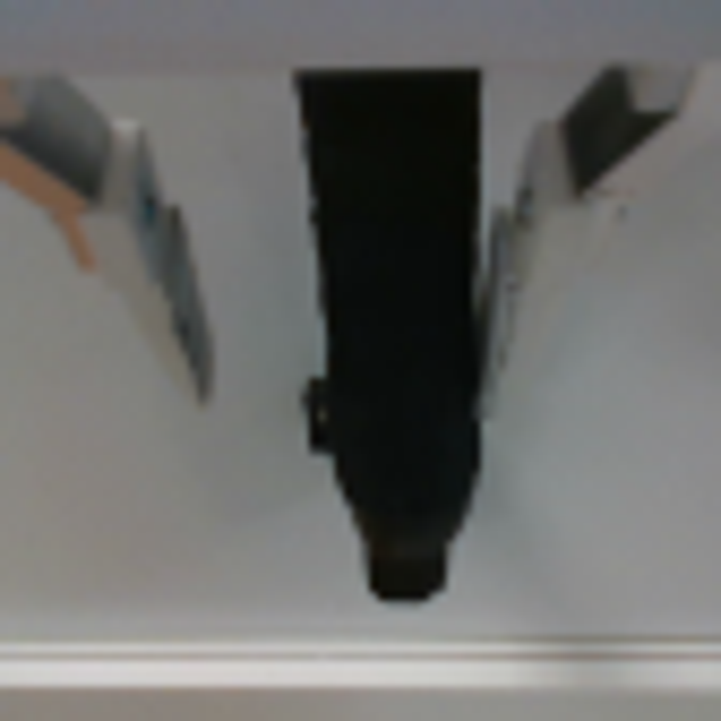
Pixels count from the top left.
### Determine whether the point at column 399, row 433 is positioned farther from the camera than the point at column 467, row 639. Return a boolean.
false

### How much distance separates the camera from the point at column 227, row 115?
Close to 21.8 cm.

### Calculate the distance from the point at column 399, row 433 to the point at column 150, row 476.
13.2 cm or so.

### Tell me if the point at column 270, row 81 is beyond 30 cm from the camera. Return a boolean.
false

### The point at column 433, row 502 vs the point at column 459, row 124: how much deeper into the scene is the first?
Around 3.9 cm deeper.

### Distance from the point at column 433, row 502 to the point at column 227, row 115?
The distance is about 10.6 cm.

### Compute the norm of the vector from the point at column 467, row 639 to the point at column 459, row 124.
About 21.9 cm apart.

### how far away is the point at column 150, row 476 from the camera in this shot
Close to 28.1 cm.

